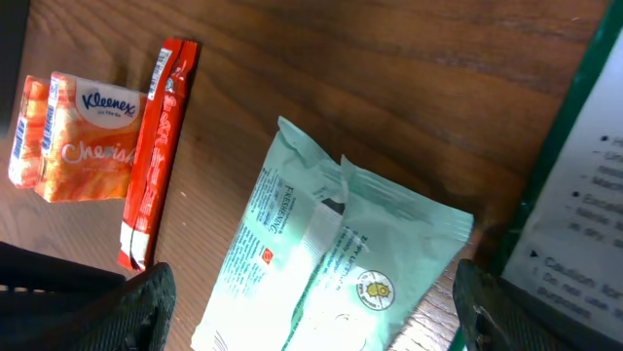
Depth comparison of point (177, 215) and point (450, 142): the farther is point (177, 215).
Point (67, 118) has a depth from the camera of 17.4 cm.
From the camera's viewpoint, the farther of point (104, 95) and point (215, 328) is point (104, 95).
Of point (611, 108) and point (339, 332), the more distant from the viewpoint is point (339, 332).
